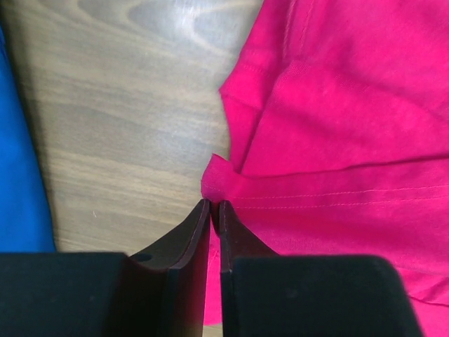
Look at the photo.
Imagine arms parked at each side of the frame. Which arm, right or left, would need to stretch more to reach the red cloth at [335, 90]?
Answer:
left
To push the red cloth at [335, 90] off the nearer of the photo's left and right edges, which side of it do I poke, left or right?
Answer:
left
